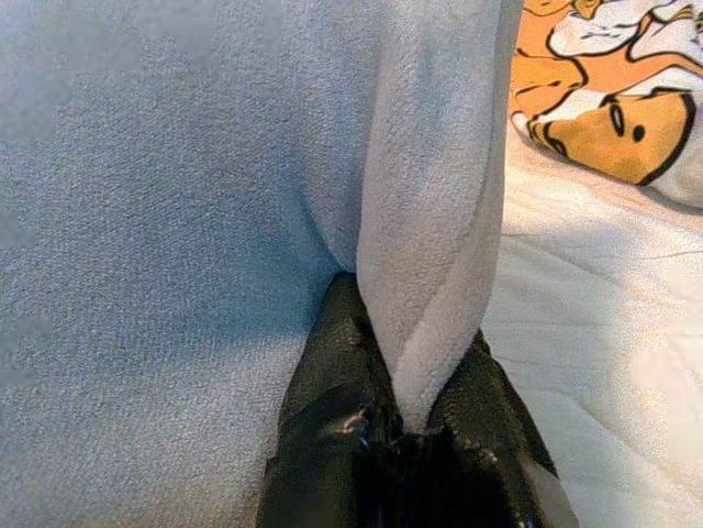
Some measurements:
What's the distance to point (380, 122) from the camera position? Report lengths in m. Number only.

0.076

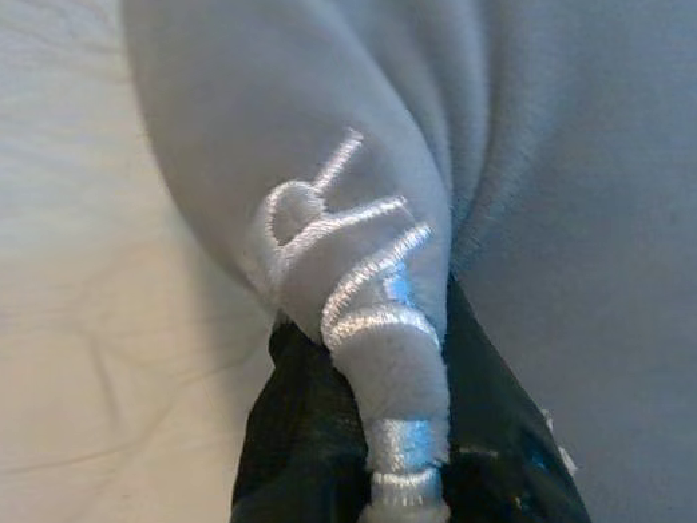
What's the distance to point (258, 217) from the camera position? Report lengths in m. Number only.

0.080

